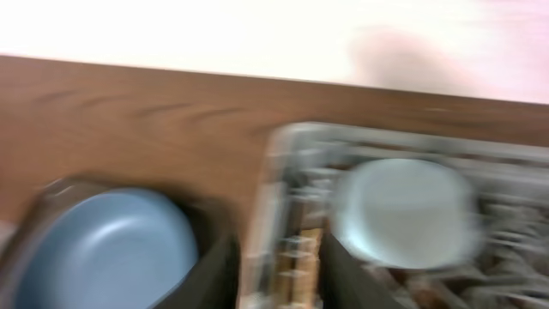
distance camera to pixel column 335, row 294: 0.072 metres
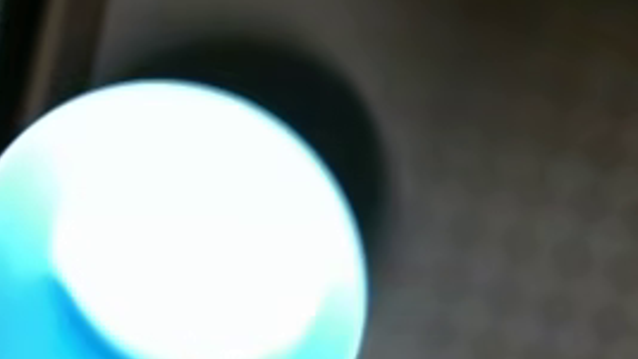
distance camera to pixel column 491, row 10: 0.261 metres
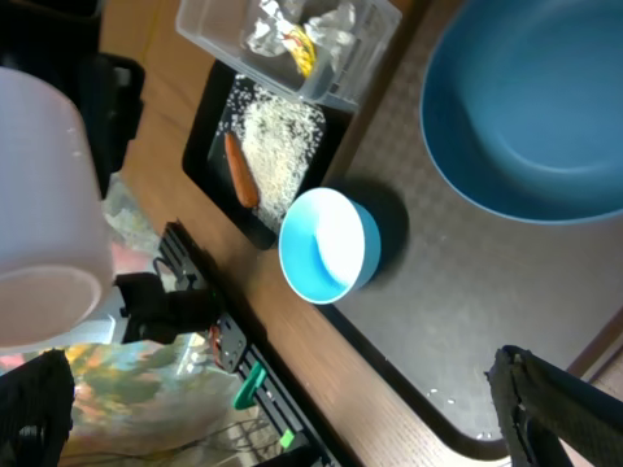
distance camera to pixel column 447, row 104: 0.372 metres
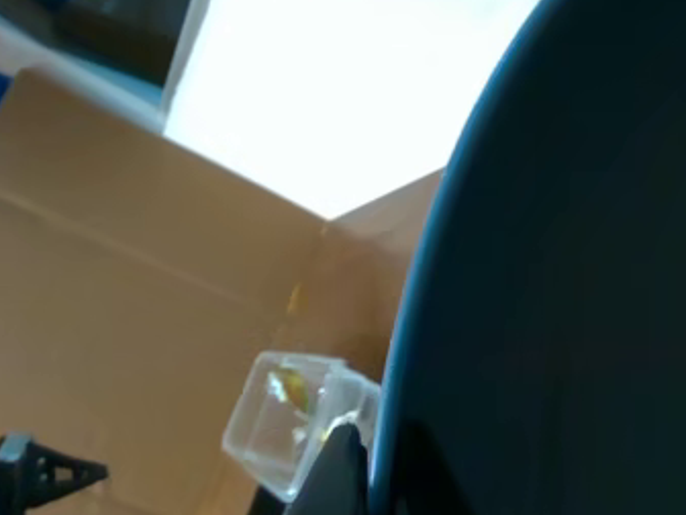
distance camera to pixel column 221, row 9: 0.736 metres
